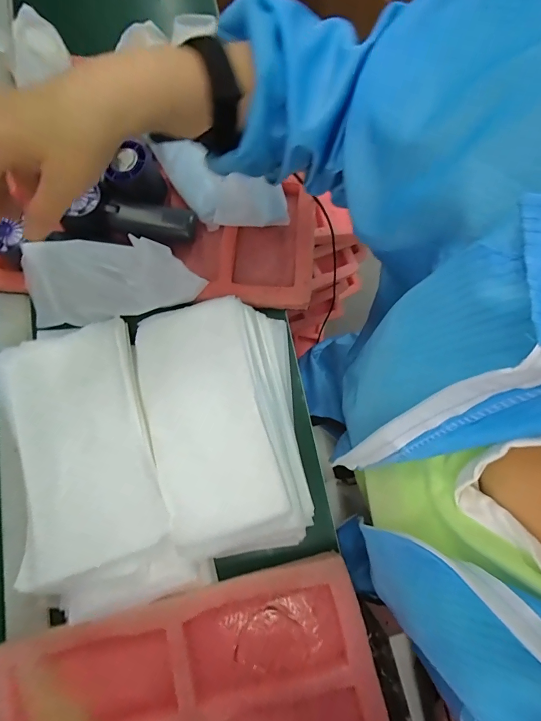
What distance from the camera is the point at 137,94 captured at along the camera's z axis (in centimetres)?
22.7

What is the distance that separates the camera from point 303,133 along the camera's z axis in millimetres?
276

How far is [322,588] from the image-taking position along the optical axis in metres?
0.35

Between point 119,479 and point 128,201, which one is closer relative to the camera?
point 119,479

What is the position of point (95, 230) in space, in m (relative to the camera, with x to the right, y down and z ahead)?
(-0.192, -0.143, 0.400)

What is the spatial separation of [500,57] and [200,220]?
0.33m

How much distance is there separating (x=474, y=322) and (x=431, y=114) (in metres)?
0.13

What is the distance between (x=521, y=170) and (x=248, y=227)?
0.30m

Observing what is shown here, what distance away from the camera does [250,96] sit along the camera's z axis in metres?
0.25

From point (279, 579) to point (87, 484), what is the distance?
0.20 m

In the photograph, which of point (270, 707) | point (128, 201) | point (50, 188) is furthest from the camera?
point (128, 201)

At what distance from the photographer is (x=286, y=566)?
1.172 feet

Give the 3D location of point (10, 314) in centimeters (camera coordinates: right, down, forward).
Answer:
(-30.7, -5.4, 43.1)

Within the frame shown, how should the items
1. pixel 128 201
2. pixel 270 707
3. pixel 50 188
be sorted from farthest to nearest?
pixel 128 201 > pixel 270 707 > pixel 50 188

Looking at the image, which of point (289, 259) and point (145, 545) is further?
point (289, 259)

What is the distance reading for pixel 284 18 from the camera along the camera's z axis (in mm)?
251

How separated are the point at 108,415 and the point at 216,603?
20.9cm

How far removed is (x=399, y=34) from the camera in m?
0.24

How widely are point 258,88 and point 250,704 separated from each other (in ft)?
1.64

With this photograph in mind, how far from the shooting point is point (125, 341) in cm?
40.3

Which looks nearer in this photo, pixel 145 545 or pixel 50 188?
pixel 50 188

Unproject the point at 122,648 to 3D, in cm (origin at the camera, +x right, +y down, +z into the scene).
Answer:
(-13.5, 26.2, 33.2)

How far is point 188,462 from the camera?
36.9 cm
